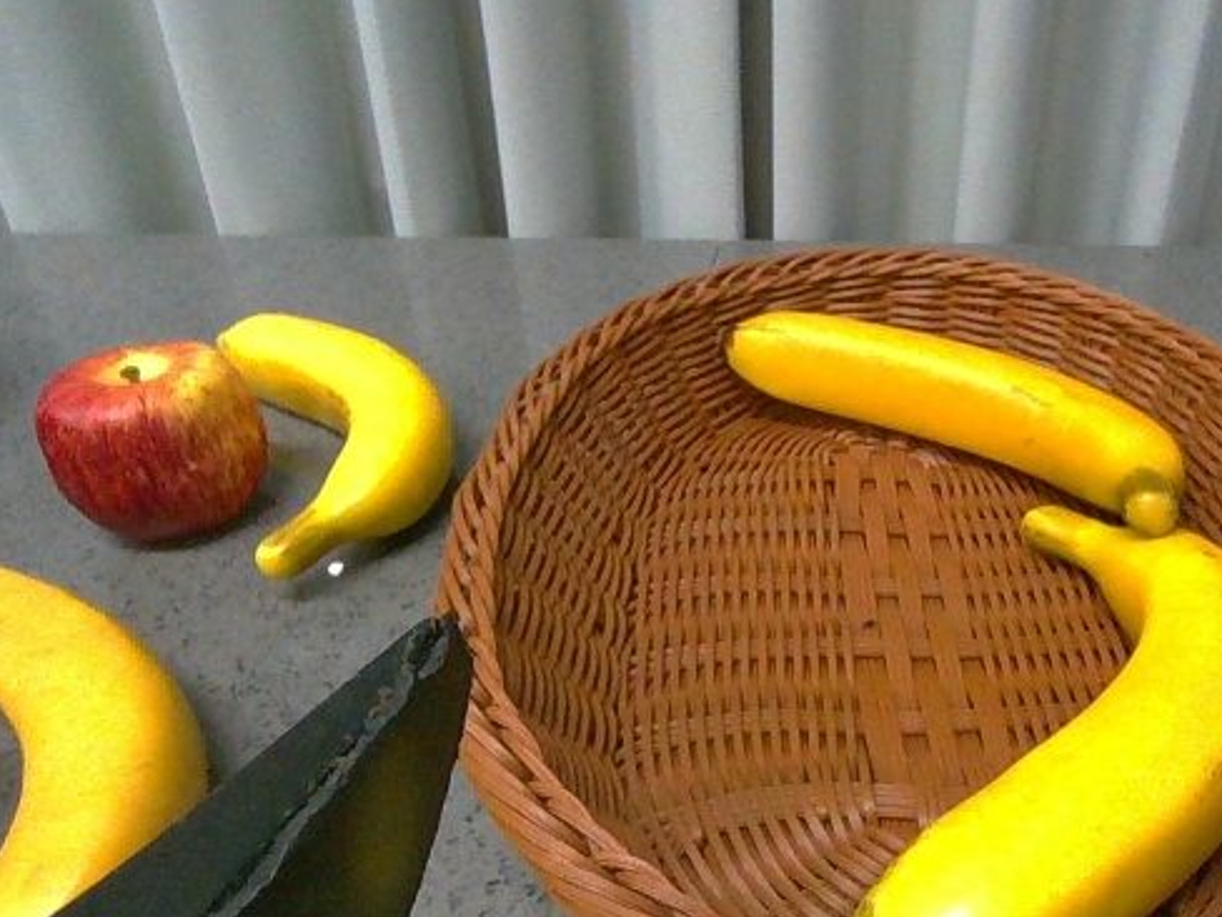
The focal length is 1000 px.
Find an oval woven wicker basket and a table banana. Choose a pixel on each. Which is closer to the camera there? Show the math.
Oval woven wicker basket: at (767, 630), depth ~ 31.2 cm
Table banana: at (1005, 409), depth ~ 36.3 cm
Depths: 31.2 < 36.3
Answer: oval woven wicker basket
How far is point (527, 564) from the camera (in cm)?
28.2
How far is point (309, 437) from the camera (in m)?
0.429
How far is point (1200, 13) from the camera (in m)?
0.565
